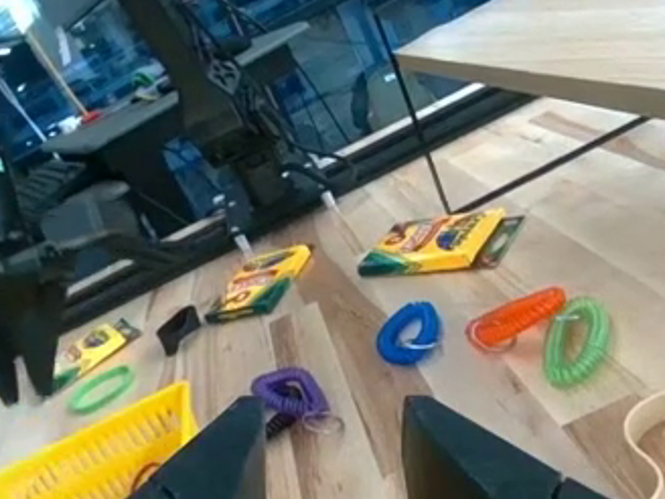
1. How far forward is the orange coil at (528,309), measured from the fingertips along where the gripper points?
25.9 centimetres
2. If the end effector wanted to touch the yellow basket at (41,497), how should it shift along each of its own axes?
Left 16.5 centimetres, then down 19.5 centimetres, then forward 24.1 centimetres
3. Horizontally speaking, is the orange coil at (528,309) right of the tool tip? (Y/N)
Y
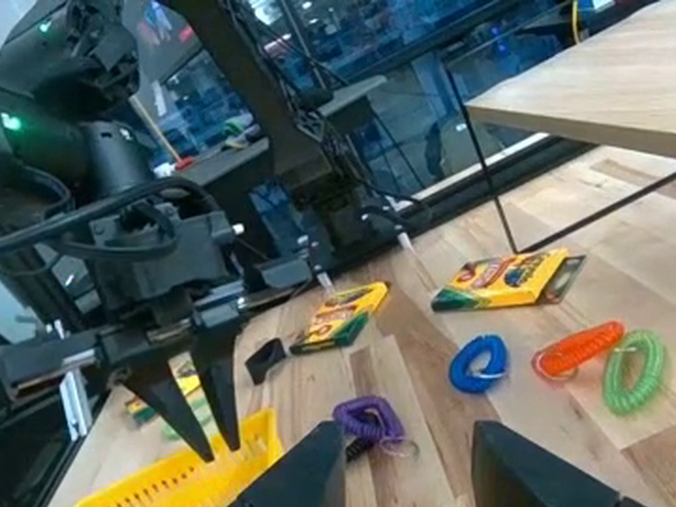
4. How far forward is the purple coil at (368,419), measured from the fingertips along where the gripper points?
27.8 centimetres
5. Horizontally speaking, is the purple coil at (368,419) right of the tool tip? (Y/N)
N
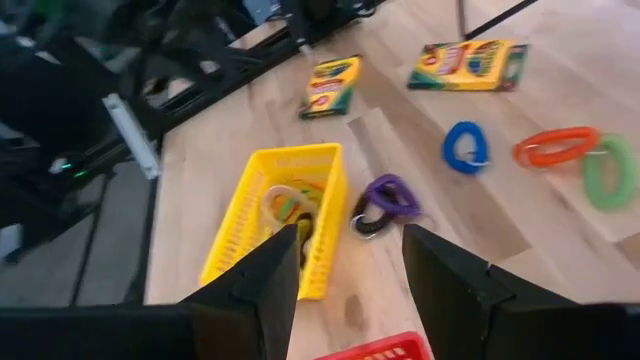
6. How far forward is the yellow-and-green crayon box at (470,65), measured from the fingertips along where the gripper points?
28.8 centimetres
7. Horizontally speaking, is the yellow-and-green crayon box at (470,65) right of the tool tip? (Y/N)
Y
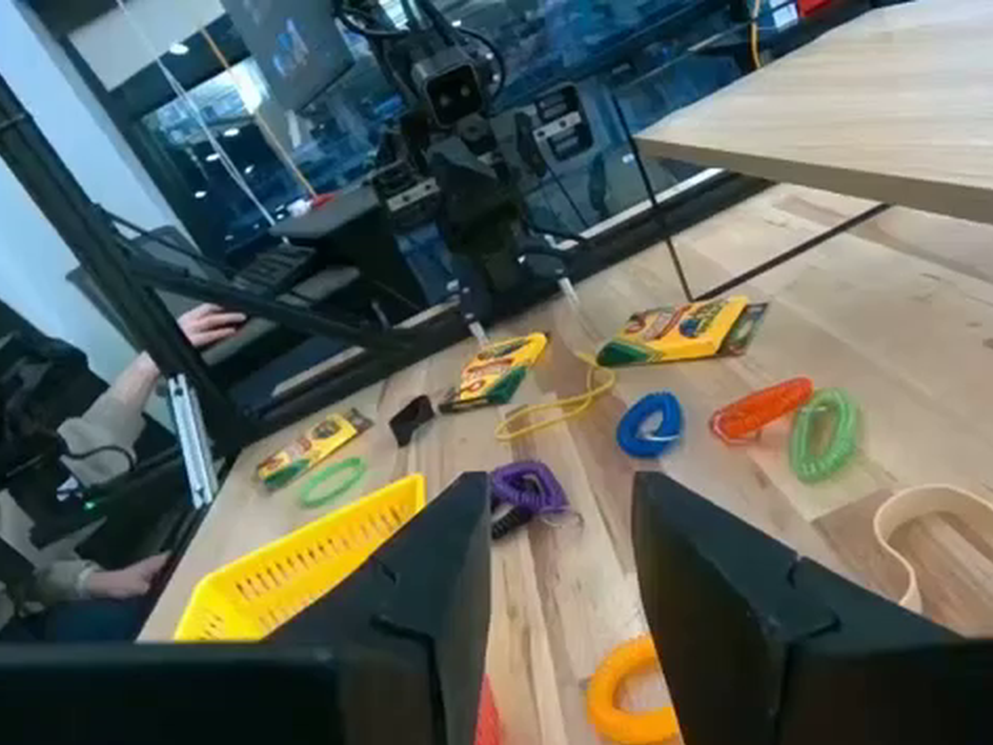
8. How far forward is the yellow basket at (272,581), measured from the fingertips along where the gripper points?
24.1 centimetres
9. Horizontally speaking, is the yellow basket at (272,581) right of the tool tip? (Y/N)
N
